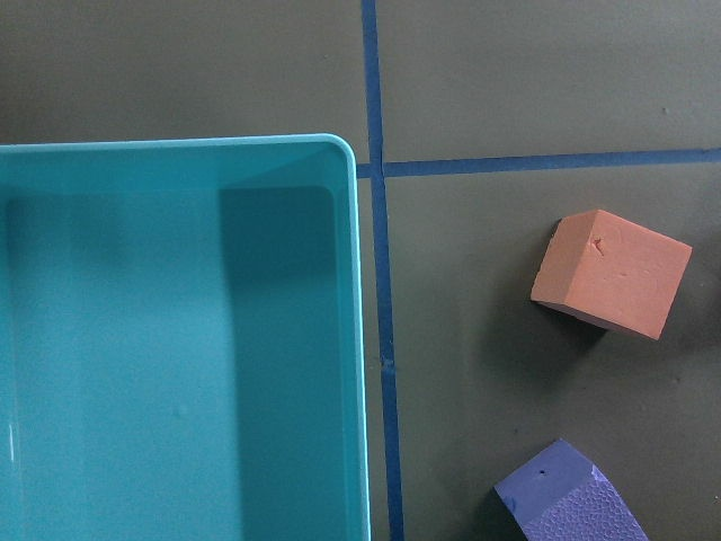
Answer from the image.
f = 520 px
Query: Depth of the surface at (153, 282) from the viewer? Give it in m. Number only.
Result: 0.358
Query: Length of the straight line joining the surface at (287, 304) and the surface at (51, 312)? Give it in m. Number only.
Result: 0.160
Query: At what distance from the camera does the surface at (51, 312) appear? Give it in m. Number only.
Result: 0.355
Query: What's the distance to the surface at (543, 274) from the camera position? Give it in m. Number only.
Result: 0.359
